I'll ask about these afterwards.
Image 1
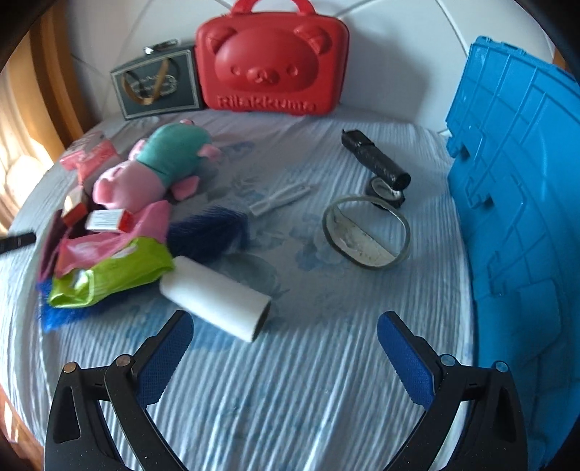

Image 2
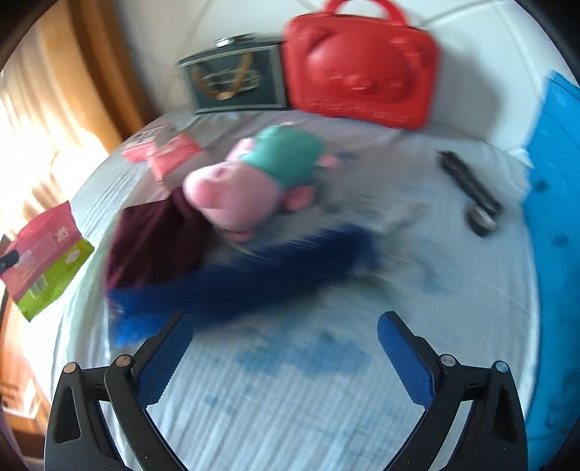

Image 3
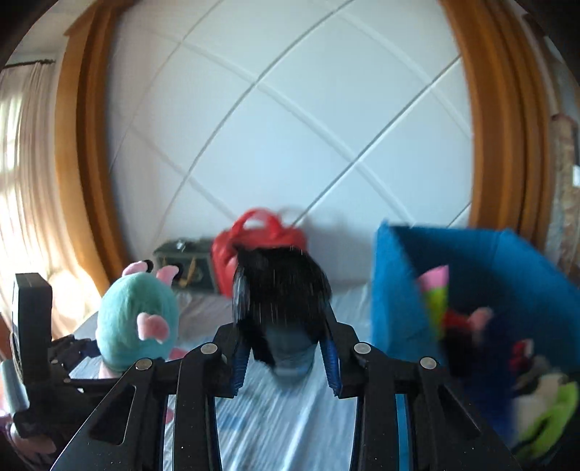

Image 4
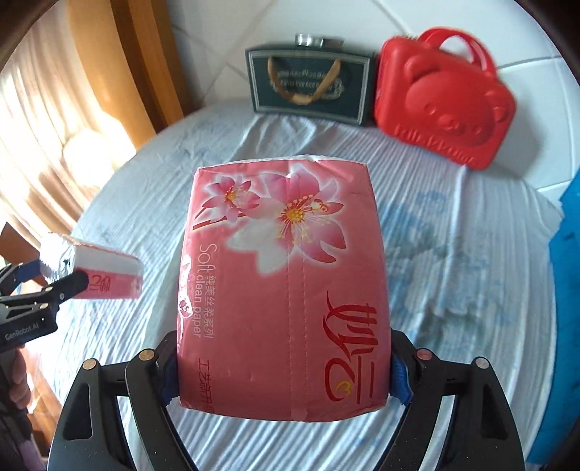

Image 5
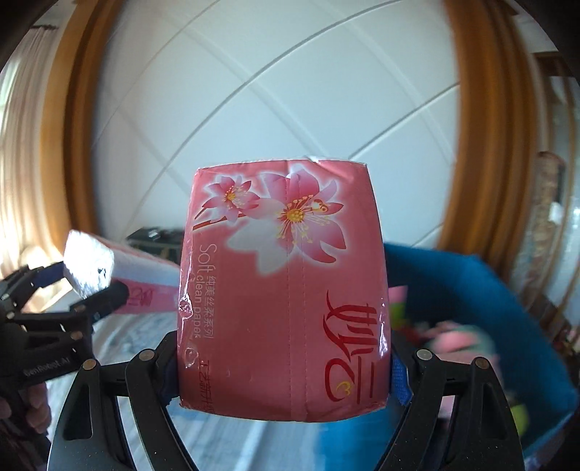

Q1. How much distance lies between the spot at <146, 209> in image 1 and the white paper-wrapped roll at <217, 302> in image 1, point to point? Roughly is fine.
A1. 0.15 metres

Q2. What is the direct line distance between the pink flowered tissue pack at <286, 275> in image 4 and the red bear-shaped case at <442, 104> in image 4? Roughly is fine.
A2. 0.45 metres

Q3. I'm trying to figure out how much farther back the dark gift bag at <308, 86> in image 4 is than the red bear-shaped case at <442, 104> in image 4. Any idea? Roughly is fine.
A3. 0.10 metres

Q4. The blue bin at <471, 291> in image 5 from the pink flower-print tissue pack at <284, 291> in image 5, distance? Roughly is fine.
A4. 0.71 metres

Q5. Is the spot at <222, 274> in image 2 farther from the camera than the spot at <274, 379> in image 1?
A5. Yes

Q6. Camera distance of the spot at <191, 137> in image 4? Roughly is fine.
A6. 0.44 metres

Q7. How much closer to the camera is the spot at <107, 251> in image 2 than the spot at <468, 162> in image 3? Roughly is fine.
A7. 0.20 metres

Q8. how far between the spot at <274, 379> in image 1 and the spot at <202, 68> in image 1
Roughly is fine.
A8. 0.52 metres

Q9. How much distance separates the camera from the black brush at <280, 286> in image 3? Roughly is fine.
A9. 0.10 metres

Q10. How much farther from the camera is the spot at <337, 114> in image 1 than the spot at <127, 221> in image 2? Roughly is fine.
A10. 0.16 metres

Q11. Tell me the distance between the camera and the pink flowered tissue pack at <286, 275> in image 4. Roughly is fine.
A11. 0.09 metres

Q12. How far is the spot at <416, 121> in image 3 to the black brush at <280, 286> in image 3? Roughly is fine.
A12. 0.58 metres

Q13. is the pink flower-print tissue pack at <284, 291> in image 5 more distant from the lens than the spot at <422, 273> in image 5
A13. No

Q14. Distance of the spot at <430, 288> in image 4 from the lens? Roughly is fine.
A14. 0.24 metres

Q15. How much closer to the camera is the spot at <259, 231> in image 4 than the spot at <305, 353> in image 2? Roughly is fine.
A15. 0.10 metres

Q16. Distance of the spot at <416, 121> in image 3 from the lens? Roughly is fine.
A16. 0.44 metres

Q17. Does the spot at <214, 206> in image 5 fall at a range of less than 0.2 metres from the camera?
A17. Yes

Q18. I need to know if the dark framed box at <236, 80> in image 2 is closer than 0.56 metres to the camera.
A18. Yes

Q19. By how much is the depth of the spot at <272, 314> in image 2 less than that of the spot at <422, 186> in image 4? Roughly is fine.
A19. 0.11 metres

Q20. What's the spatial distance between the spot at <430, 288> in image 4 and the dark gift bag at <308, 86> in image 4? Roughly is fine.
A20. 0.43 metres

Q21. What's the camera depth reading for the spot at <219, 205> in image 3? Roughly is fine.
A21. 0.61 metres

